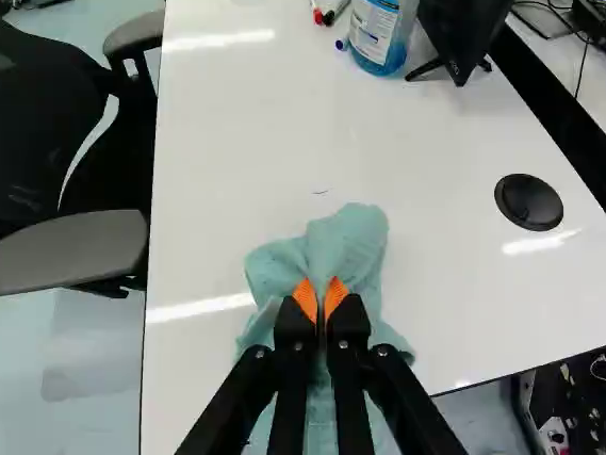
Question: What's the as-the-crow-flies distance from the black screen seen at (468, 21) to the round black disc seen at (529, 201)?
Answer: Best guess: 10 inches.

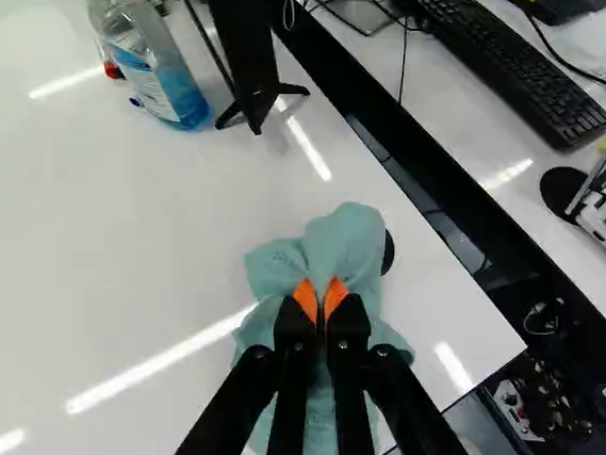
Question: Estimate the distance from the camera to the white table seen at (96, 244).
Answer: I'd say 13 inches.

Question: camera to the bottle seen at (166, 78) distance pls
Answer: I'd estimate 13 inches.

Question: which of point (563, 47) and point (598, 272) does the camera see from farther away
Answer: Point (563, 47) sits farther back.

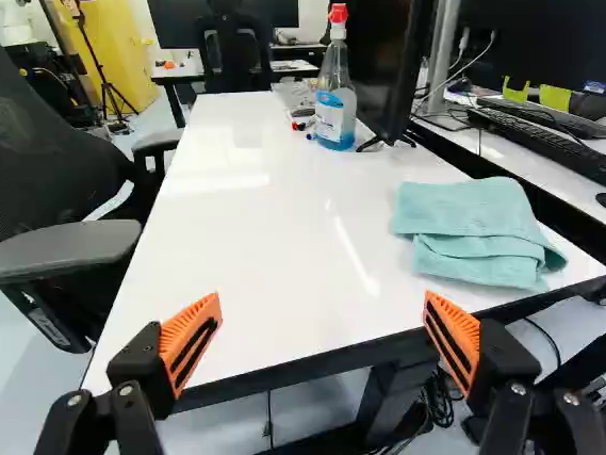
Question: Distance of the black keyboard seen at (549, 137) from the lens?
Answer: It's about 23 inches away.

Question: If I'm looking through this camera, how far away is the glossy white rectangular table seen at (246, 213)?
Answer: Its depth is about 16 inches.

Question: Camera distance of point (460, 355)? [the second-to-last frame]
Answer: The camera is 10 inches from point (460, 355).

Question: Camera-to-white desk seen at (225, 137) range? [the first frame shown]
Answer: Looks like 15 inches.

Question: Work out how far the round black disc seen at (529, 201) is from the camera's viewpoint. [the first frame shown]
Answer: Roughly 12 inches from the viewpoint.

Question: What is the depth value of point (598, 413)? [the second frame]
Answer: Its depth is about 24 inches.

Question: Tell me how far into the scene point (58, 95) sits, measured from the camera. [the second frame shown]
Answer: Maybe 18 inches.

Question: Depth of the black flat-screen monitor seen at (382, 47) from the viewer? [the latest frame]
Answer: I'd estimate 20 inches.

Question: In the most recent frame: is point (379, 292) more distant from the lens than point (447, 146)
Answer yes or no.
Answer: no

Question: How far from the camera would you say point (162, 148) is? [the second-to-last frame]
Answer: Approximately 15 inches.

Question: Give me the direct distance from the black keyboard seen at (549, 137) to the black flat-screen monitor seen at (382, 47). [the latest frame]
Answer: I get 18 inches.

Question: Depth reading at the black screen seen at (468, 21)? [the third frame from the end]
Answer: 13 inches or so.

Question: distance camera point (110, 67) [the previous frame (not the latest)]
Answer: Its depth is about 18 inches.

